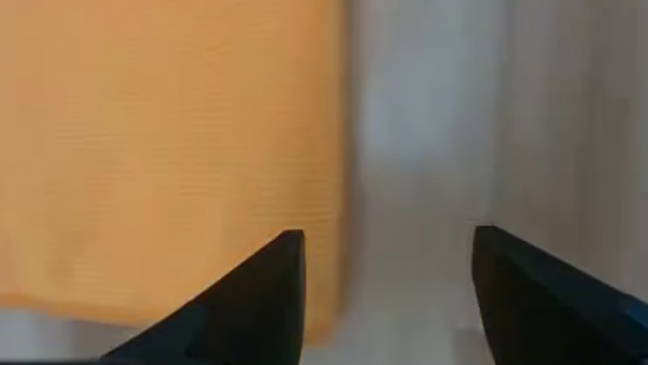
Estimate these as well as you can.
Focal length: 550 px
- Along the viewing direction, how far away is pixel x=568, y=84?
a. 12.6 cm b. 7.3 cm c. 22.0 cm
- a
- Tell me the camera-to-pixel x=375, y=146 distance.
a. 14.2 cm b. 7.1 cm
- a
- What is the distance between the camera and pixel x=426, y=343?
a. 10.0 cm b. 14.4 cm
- b
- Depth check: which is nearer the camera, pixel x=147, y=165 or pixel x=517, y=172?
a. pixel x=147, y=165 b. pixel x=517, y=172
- b
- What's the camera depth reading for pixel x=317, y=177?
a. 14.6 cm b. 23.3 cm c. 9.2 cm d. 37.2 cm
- a
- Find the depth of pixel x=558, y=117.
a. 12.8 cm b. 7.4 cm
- a
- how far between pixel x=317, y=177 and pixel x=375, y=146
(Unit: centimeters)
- 1.7 cm
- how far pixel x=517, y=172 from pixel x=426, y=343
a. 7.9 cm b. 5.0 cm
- b
